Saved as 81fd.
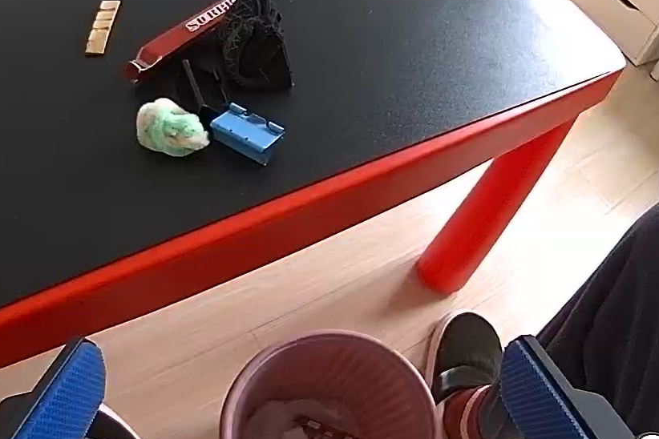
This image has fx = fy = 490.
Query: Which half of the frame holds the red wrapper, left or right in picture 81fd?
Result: left
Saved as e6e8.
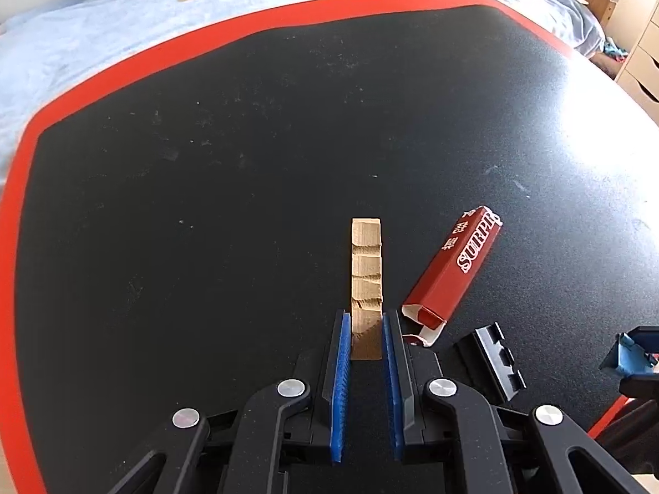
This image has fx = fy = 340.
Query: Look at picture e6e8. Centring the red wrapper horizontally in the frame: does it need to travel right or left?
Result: left
